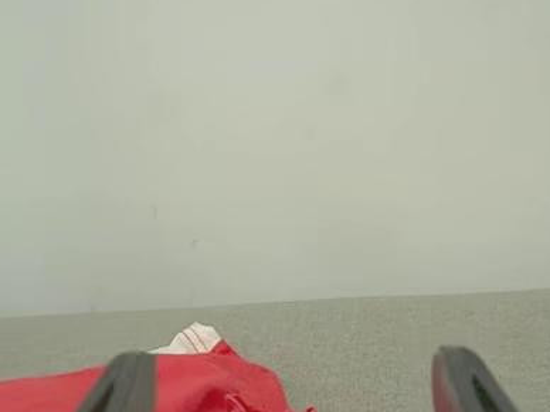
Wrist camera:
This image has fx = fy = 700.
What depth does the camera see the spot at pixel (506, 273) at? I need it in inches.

26

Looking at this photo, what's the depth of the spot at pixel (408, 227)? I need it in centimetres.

67

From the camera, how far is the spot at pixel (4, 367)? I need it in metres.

0.44

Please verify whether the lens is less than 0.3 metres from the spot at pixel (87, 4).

No

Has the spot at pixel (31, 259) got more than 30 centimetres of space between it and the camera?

Yes

